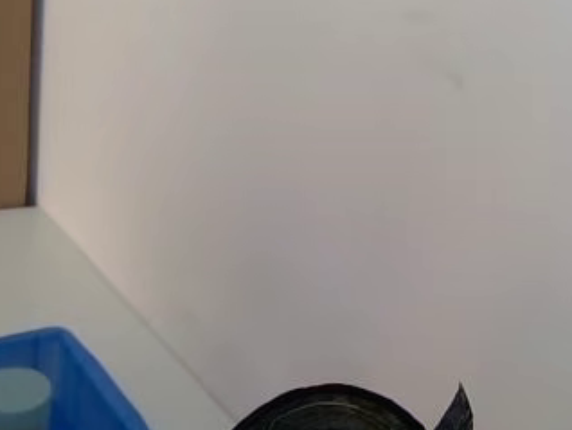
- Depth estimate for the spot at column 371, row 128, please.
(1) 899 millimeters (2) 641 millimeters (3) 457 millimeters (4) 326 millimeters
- 3
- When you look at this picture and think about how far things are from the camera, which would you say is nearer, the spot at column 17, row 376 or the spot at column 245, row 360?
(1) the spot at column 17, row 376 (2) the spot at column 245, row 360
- 1
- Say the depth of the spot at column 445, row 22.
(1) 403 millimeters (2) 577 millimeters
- 1
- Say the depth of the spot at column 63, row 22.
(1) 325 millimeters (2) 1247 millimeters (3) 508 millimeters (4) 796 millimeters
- 4
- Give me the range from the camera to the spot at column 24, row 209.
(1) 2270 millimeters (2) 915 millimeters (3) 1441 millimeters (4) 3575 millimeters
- 2
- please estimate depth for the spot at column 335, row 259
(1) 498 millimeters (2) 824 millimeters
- 1
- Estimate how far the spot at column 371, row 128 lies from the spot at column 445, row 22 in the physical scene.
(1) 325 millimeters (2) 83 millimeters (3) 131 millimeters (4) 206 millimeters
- 2
